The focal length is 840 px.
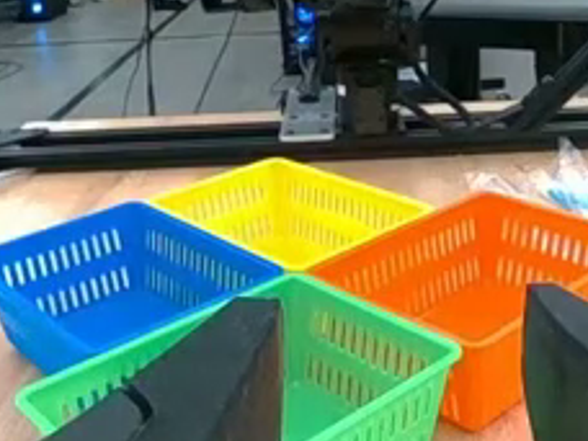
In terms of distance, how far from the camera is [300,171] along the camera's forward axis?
586 millimetres

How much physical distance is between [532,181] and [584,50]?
15.4 cm

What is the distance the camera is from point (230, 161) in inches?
31.20

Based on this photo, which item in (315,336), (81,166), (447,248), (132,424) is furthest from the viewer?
(81,166)

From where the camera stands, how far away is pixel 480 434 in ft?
1.282

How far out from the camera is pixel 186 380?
0.255 feet

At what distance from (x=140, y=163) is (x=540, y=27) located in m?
0.688

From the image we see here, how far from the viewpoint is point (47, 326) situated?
1.333 ft

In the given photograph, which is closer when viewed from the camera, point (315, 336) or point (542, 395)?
point (542, 395)

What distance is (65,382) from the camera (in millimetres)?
354

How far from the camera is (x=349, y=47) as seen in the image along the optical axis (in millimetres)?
738

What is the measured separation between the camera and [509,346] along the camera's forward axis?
1.251 ft

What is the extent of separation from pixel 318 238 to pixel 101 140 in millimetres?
342

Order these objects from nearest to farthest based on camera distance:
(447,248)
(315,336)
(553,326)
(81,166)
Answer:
(553,326), (315,336), (447,248), (81,166)

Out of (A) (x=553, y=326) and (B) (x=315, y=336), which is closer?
(A) (x=553, y=326)

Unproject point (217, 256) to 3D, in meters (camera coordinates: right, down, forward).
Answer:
(-0.042, 0.019, 0.472)

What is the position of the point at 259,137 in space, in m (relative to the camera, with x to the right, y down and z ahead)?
(-0.033, -0.081, 0.813)

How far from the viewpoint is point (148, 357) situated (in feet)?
1.259

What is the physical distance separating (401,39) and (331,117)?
0.109 meters

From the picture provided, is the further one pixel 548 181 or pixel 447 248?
pixel 548 181

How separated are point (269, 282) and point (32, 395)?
130mm

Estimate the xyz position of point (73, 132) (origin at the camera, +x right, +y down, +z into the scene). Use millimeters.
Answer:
(-226, -91, 861)

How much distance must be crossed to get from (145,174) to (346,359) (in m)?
0.422
